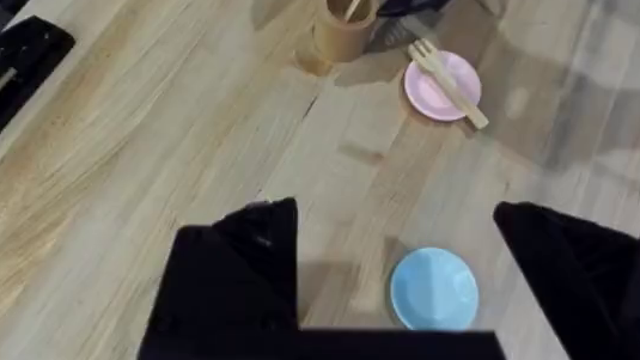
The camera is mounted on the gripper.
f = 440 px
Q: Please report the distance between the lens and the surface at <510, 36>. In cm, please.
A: Approx. 49.3cm.
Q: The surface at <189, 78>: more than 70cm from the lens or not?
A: Nope.
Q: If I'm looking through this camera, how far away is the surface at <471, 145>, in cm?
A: Approx. 45.0cm.
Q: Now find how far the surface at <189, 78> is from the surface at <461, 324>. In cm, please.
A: Approx. 34.9cm.
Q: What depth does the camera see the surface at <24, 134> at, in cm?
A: Approx. 40.5cm.
